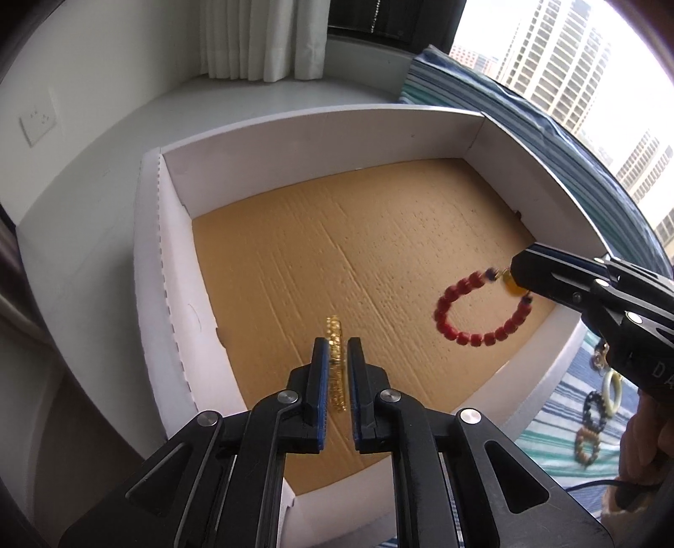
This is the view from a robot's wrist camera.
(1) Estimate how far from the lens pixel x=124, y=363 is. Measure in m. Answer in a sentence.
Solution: Pixel x=124, y=363 lies at roughly 0.176 m from the camera.
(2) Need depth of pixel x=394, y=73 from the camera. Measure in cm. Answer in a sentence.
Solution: In this image, the depth of pixel x=394, y=73 is roughly 47.9 cm.
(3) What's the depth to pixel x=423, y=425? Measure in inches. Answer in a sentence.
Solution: Pixel x=423, y=425 has a depth from the camera of 2.6 in.
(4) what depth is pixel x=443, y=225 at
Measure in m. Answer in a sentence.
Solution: The camera sees pixel x=443, y=225 at a depth of 0.299 m.
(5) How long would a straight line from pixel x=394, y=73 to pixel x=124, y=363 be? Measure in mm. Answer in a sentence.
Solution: From pixel x=394, y=73 to pixel x=124, y=363 it is 743 mm.
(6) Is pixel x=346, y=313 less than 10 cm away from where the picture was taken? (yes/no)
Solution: no
